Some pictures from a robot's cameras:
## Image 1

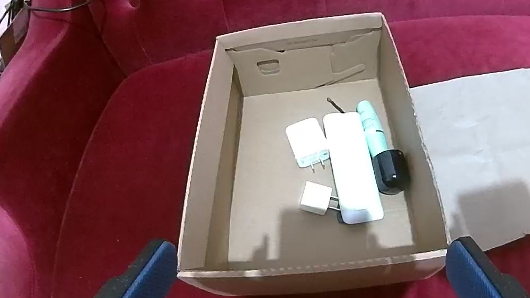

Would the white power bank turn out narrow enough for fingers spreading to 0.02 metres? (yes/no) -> no
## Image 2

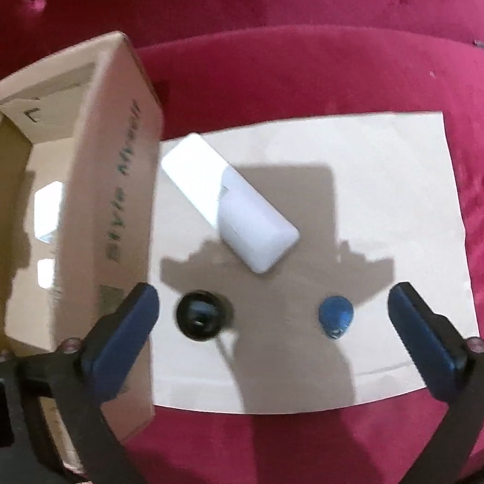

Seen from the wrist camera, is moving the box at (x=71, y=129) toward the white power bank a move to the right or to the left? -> right
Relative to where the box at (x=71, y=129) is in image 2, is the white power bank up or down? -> down
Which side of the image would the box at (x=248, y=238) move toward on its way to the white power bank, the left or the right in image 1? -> right
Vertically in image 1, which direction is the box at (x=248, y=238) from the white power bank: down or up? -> down
